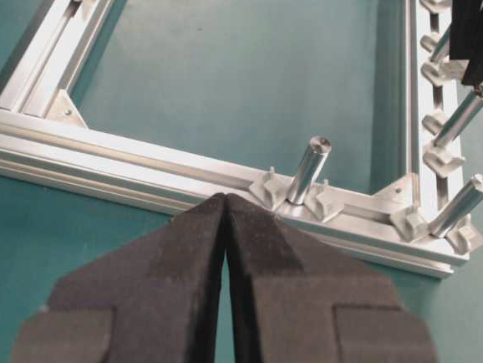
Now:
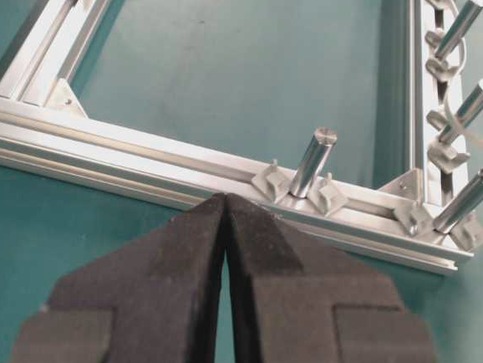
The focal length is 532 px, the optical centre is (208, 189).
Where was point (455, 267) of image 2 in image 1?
[451, 270]
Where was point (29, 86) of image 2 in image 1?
[30, 98]
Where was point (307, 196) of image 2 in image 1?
[304, 203]
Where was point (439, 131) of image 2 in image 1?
[434, 136]
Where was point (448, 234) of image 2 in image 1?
[443, 238]
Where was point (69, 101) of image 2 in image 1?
[70, 112]
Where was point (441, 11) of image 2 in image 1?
[436, 15]
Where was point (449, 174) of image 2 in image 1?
[445, 178]
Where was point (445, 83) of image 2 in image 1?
[441, 87]
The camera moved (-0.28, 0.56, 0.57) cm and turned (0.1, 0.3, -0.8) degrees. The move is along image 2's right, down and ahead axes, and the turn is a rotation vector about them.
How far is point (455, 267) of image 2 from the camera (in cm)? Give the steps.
Match in image 1: (451, 270)
Lens distortion: small
Corrected for the turn = (451, 270) rotated by (-0.1, -0.3, 0.8) degrees = (447, 274)
Disparity in x = 447 - 455 = -8 px, too small to triangulate
Estimated depth ≈ 32.9 cm
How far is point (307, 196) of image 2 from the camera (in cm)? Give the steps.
Match in image 1: (304, 203)
Lens distortion: small
Corrected for the turn = (304, 203) rotated by (-0.1, -0.3, 0.8) degrees = (301, 205)
Disparity in y = 205 - 196 = 9 px, too small to triangulate
Estimated depth ≈ 31.8 cm
